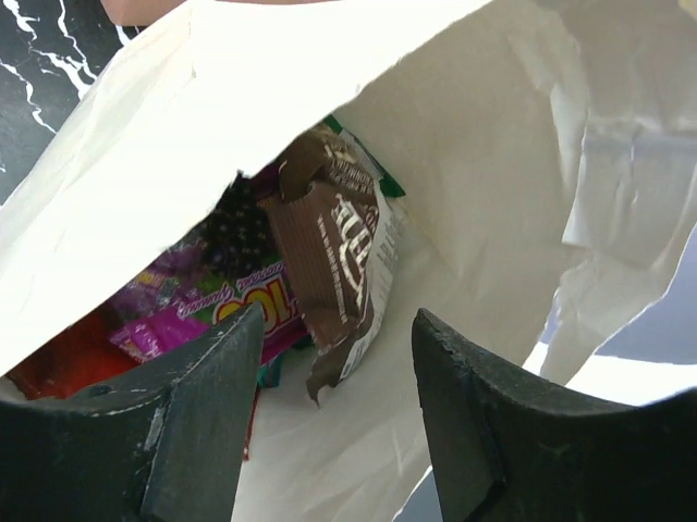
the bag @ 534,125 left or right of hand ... right
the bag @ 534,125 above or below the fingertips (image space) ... above
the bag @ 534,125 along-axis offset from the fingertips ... 83 mm
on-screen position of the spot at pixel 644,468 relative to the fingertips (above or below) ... below
